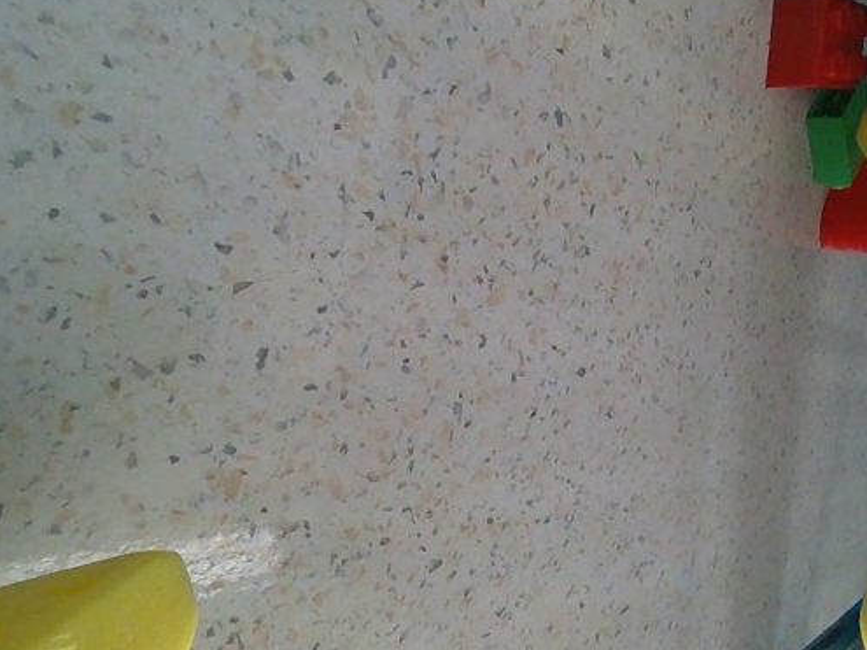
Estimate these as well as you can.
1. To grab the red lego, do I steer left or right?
right
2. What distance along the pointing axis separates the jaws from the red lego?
about 20.1 cm
